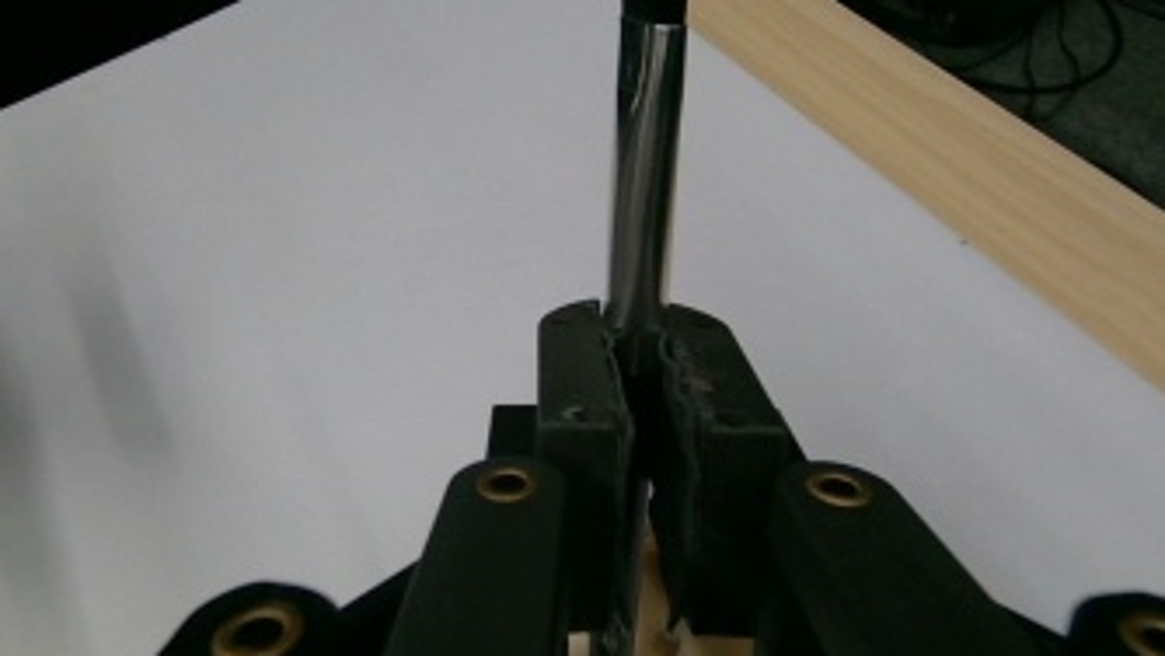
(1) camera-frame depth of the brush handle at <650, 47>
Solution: Approx. 8.1 centimeters.
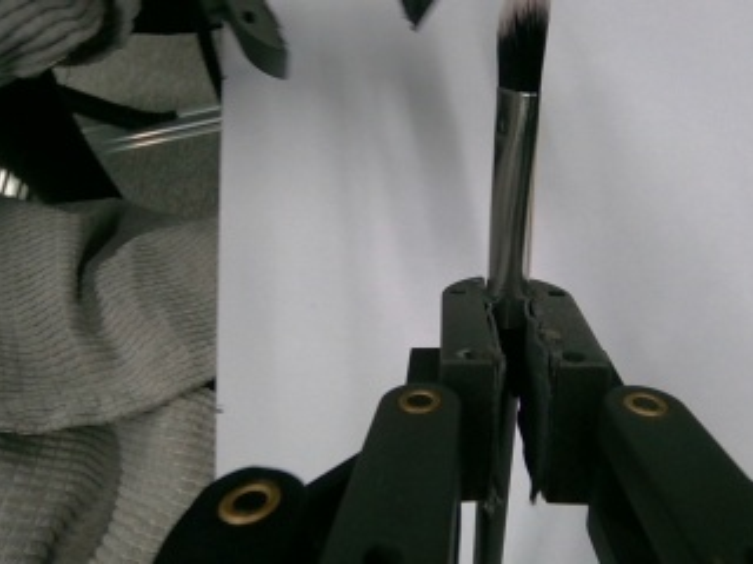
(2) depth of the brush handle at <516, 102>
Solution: Approx. 8.0 centimeters.
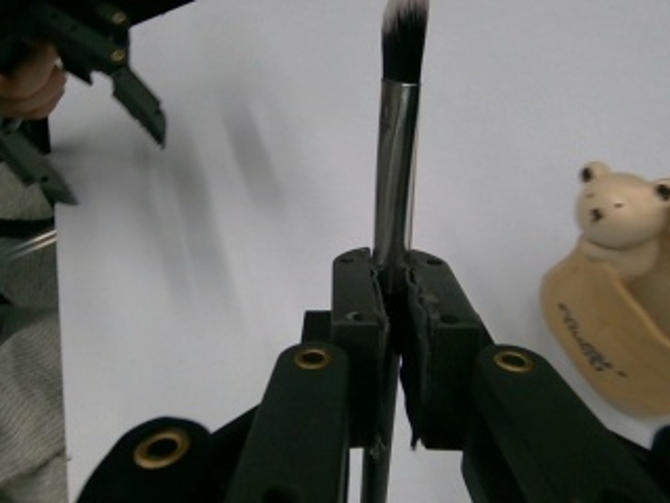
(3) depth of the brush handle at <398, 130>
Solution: Approx. 8.2 centimeters.
